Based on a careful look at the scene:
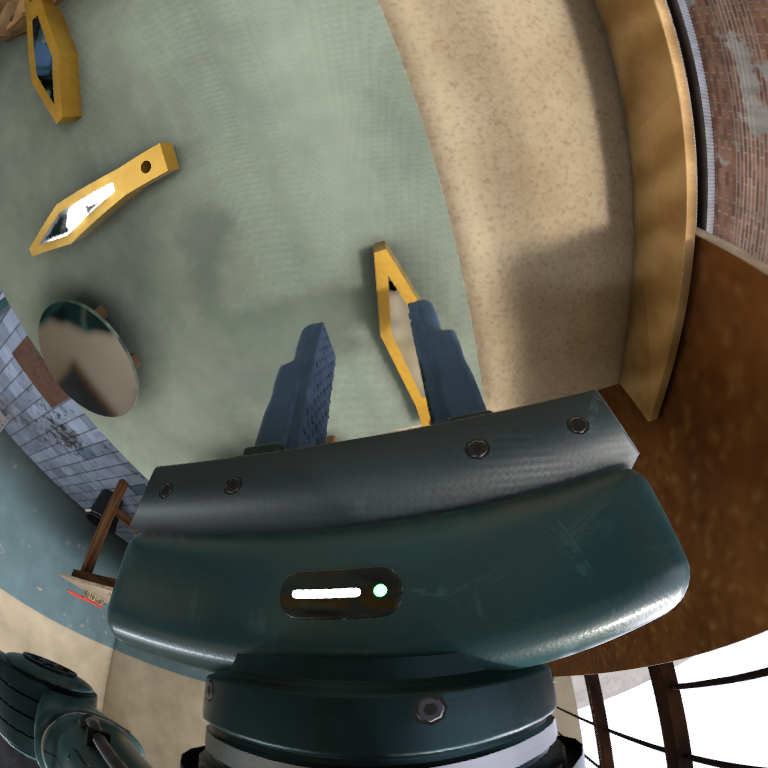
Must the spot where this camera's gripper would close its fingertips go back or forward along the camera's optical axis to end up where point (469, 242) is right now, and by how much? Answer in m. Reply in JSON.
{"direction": "forward", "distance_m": 0.029}

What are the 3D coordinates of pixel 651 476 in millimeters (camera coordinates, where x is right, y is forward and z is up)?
(241, 231, -83)

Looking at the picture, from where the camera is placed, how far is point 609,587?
0.110 feet

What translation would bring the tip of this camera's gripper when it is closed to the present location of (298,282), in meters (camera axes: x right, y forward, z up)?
(-0.042, 0.029, 0.033)

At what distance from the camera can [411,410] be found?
0.797ft

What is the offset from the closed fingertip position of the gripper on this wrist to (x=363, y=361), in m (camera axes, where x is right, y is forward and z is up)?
(-0.007, 0.064, -0.010)

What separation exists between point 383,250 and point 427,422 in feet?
0.390

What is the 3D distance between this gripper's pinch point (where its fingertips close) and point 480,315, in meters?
0.093

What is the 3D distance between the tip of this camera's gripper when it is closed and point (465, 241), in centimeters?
8.4

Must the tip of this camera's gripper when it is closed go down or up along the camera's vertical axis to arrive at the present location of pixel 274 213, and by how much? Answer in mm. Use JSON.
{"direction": "up", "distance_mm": 65}

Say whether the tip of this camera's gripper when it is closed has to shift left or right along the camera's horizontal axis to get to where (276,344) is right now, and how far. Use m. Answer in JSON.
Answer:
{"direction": "left", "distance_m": 0.061}

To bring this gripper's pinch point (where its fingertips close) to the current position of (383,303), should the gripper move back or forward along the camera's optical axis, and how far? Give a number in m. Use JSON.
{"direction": "forward", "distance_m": 0.021}

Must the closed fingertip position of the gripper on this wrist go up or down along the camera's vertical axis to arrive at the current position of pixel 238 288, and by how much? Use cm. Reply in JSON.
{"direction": "up", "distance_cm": 3.2}

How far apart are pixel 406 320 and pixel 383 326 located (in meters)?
0.013

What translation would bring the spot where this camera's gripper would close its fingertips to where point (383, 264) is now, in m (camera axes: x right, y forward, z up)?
(0.006, 0.007, 0.034)

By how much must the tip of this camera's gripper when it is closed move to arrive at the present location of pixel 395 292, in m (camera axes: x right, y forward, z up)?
(0.012, 0.017, 0.022)

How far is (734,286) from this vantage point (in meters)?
0.104

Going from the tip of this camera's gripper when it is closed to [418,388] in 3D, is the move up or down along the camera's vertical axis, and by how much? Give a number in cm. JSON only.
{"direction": "down", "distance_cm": 2.7}

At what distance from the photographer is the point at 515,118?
0.436 feet
